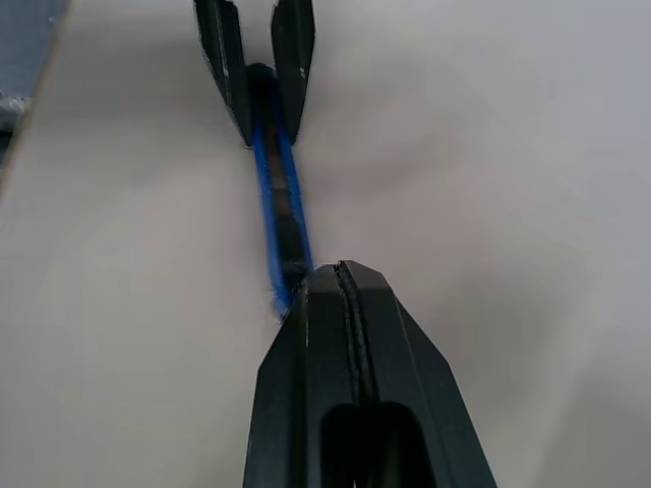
Where along the depth axis is the spot at pixel 268,102, counting from the camera in inches?
Answer:
about 6.5 inches
Where along the depth axis is the spot at pixel 455,422, counting from the camera in inches?
Answer:
about 2.3 inches
Where along the depth axis is the spot at pixel 307,26, counting from the camera in inches?
Answer:
about 6.0 inches
Where along the depth axis is the spot at pixel 359,287, counting from the camera in inches?
Answer:
about 2.9 inches
